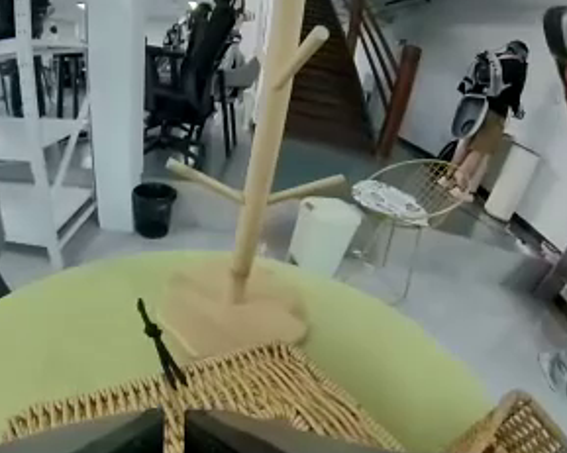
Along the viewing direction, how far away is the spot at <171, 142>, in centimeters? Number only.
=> 183.8
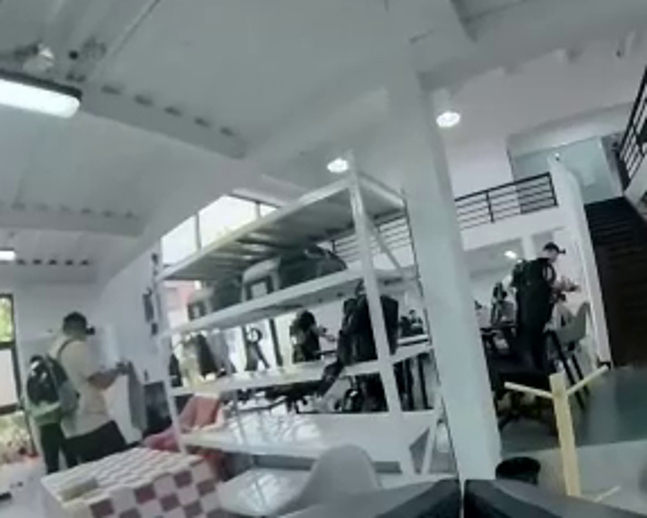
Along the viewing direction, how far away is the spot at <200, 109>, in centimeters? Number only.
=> 257.1
